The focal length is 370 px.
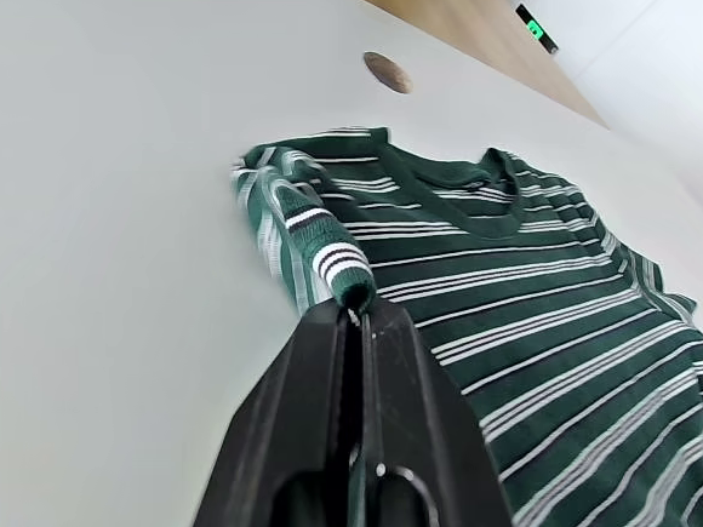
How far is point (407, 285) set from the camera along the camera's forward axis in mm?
188

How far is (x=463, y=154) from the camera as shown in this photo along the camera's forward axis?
0.31 metres

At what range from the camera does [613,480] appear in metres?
0.18

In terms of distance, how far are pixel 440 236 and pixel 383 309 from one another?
0.15 m

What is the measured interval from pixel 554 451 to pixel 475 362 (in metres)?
0.06

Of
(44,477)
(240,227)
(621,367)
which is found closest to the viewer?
(44,477)

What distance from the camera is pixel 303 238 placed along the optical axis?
0.11m

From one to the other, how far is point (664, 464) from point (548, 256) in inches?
5.89

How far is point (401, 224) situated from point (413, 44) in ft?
0.91

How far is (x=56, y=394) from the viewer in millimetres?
103

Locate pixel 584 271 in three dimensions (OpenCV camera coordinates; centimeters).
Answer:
(19.0, 0.7, 29.1)

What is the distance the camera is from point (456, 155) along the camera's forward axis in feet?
1.00

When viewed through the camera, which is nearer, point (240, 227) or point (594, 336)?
point (240, 227)

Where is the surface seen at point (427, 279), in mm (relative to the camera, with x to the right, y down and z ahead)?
(41, 9, 197)

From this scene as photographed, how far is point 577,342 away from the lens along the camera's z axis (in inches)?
9.00

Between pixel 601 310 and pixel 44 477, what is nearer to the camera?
pixel 44 477

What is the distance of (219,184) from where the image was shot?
173 millimetres

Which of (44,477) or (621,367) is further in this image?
(621,367)

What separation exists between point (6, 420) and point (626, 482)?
0.844 feet

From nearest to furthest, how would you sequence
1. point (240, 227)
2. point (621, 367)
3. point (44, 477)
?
point (44, 477) → point (240, 227) → point (621, 367)

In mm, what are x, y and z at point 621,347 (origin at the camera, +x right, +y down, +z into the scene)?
(191, 59, 249)

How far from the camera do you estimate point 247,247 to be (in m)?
0.16

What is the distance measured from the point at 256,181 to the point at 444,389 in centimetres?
13.3
